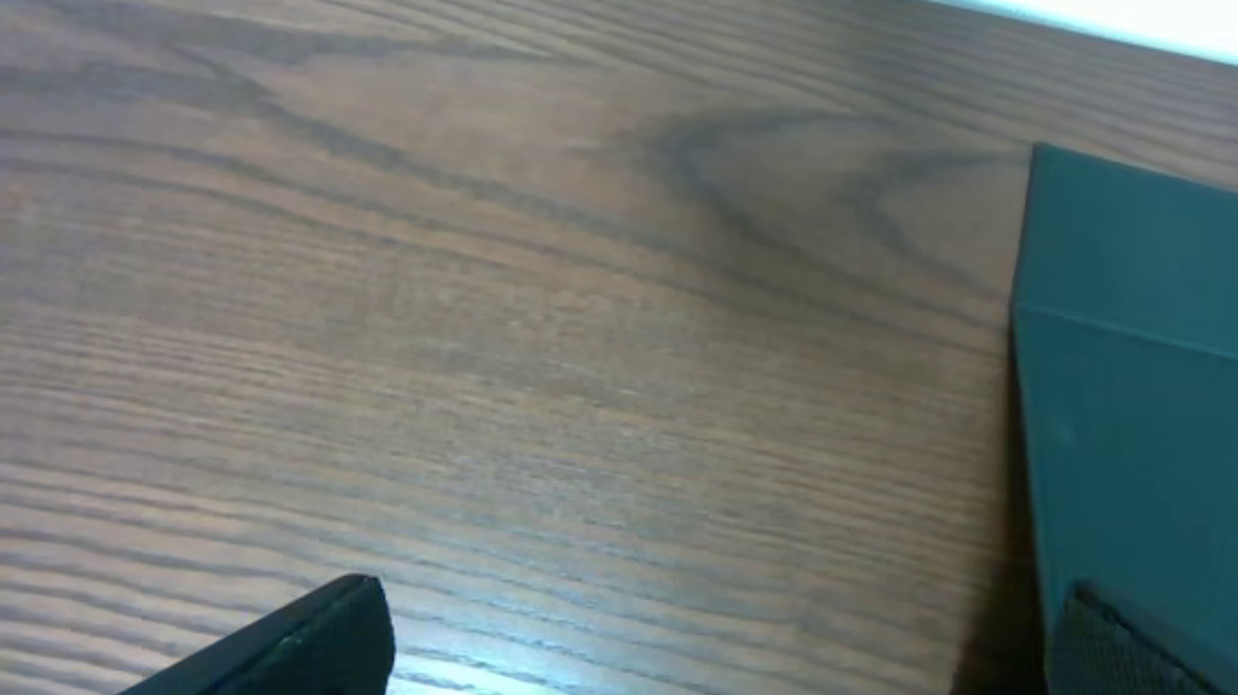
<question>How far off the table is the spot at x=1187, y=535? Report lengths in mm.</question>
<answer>33</answer>
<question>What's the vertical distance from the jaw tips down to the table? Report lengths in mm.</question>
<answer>196</answer>
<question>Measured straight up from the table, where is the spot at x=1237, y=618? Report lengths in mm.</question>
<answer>49</answer>
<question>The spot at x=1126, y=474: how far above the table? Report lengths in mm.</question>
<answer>23</answer>
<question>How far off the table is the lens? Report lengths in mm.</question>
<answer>295</answer>
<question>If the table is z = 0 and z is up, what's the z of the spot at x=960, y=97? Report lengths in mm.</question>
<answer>0</answer>
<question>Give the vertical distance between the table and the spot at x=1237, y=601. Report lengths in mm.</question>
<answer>47</answer>
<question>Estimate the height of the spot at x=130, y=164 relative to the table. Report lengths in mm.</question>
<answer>0</answer>
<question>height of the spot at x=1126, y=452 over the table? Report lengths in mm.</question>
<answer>16</answer>
